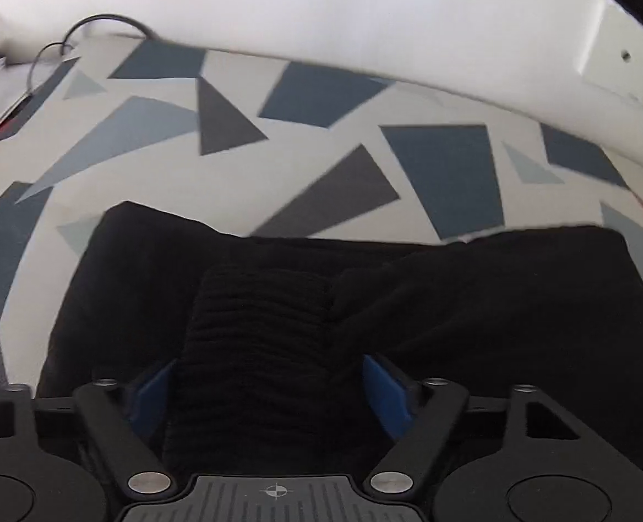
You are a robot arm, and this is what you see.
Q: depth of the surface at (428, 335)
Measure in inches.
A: The camera is 6.2in from the surface at (428, 335).
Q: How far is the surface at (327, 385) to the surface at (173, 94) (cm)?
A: It's about 32.8cm.
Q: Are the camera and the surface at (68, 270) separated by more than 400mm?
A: nope
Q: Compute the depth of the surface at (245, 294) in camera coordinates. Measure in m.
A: Around 0.153m.
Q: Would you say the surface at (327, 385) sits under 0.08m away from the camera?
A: nope
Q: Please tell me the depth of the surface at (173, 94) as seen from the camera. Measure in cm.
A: Depth: 35.3cm.
